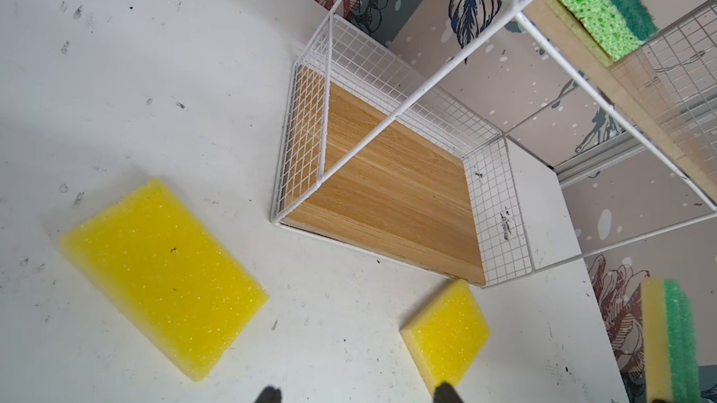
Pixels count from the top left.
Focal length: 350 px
Tell me how far into the scene the bright yellow foam sponge near (143, 250) sits, measured from the camera. Measure in centimetres. Format: JSON
Answer:
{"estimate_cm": 22.3}
Give me a length estimate for the bright yellow foam sponge near (143, 250). Measure in centimetres. Format: JSON
Answer:
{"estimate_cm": 11.3}
